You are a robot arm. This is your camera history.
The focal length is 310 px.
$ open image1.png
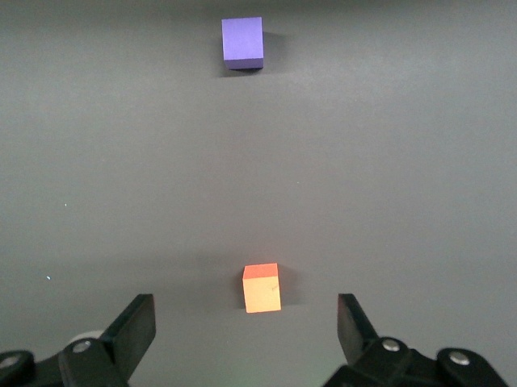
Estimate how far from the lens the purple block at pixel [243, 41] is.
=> About 18.6 inches.
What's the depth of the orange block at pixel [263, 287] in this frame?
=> About 21.0 inches.
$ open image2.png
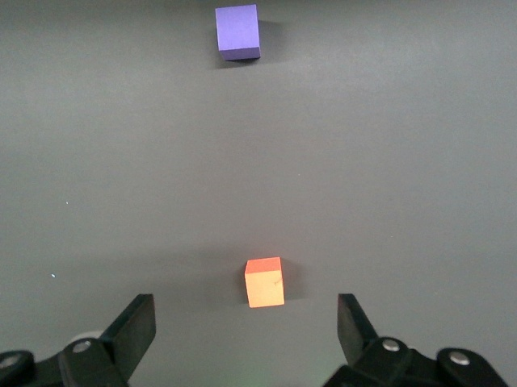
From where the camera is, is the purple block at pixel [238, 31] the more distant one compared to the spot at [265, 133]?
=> No.
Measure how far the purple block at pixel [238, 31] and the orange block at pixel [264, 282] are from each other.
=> About 15.7 inches.
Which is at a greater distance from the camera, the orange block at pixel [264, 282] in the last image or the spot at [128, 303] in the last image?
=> The spot at [128, 303] in the last image.
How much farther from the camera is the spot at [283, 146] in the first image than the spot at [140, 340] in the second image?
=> 16.4 inches.
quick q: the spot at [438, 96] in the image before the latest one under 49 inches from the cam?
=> Yes.
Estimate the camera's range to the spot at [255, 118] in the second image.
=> About 21.1 inches.
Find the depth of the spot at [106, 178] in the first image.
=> About 22.4 inches.
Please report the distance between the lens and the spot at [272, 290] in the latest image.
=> About 20.8 inches.
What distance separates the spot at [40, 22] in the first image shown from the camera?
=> About 20.8 inches.
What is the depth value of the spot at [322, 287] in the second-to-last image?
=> About 23.4 inches.
